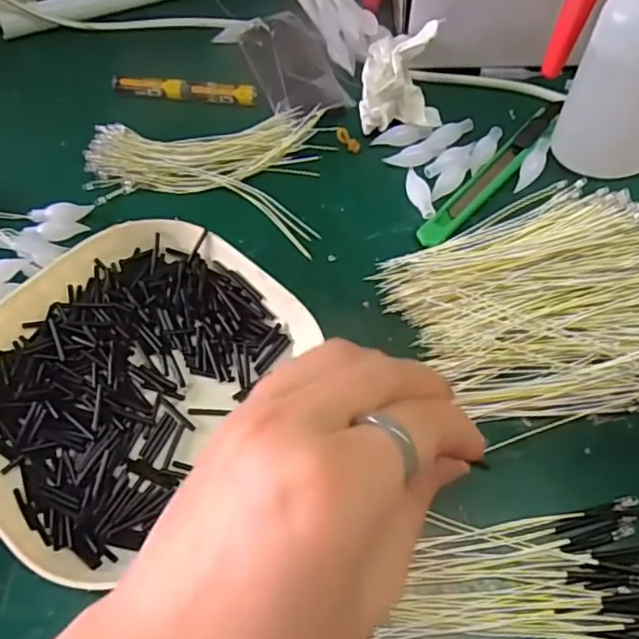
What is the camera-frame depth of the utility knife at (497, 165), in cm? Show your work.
Edge pixels: (420, 245), (561, 105)
True span across the view ≈ 10.1 cm
Apparent span = √((561 − 420)² + (245 − 105)²) = 199 px
Focal length ≈ 590 px
Depth = focal length × true span ÷ apparent span = 590 × 10.1 ÷ 199 = 29.9 cm
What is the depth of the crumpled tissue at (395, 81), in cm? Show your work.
Edge pixels: (433, 19), (432, 127)
True span across the view ≈ 5.8 cm
Apparent span = √((433 − 432)² + (127 − 19)²) = 108 px
Depth = focal length × true span ÷ apparent span = 590 × 5.8 ÷ 108 = 31.7 cm
